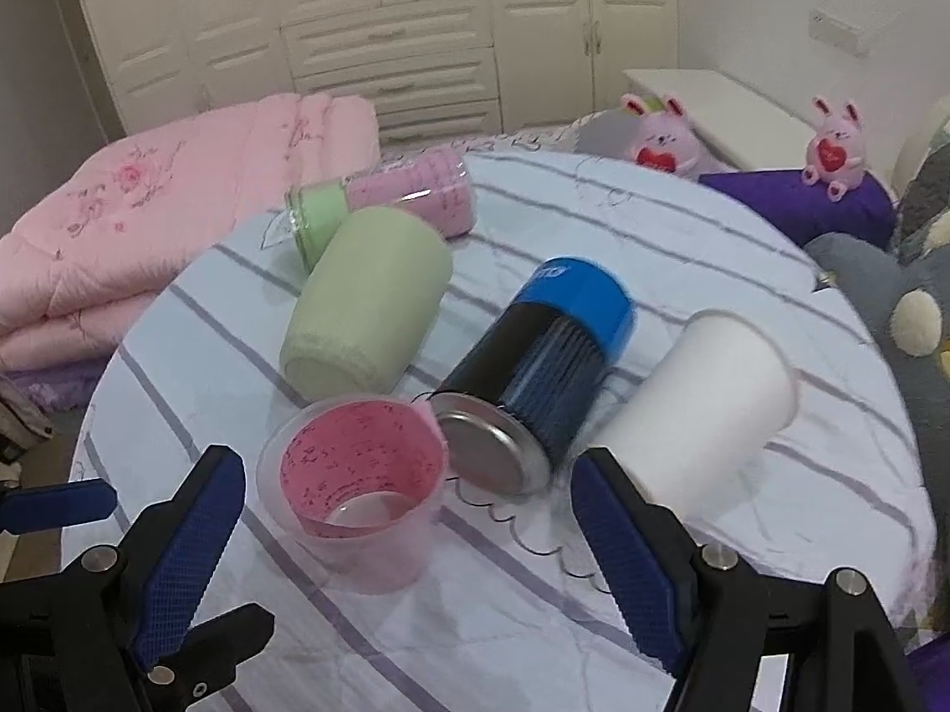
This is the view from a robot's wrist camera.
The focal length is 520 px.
the can near x=509, y=410 width across: 0.057 m
farther from camera (the pink quilt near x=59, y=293 vs the can near x=509, y=410): the pink quilt
the pink cup near x=352, y=478 z distance from camera: 0.223 m
